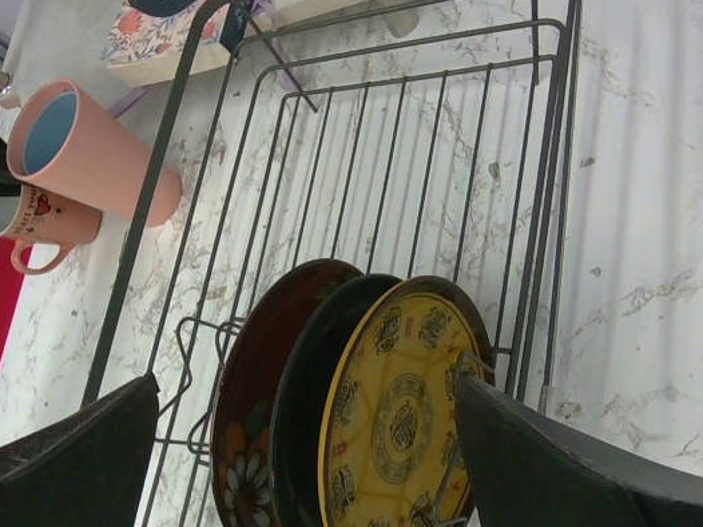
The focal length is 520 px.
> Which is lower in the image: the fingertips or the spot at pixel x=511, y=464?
The spot at pixel x=511, y=464
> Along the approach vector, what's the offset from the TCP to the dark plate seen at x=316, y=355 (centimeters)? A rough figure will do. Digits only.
5
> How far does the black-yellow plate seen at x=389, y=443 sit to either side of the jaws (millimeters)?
40 to the right
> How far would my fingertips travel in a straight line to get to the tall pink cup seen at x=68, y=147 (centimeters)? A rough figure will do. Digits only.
33
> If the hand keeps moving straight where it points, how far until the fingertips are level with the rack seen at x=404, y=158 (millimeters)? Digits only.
260
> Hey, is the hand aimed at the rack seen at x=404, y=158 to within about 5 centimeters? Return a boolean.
False
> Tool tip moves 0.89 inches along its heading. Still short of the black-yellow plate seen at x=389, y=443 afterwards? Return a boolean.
True
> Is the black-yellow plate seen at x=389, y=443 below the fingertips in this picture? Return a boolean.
True
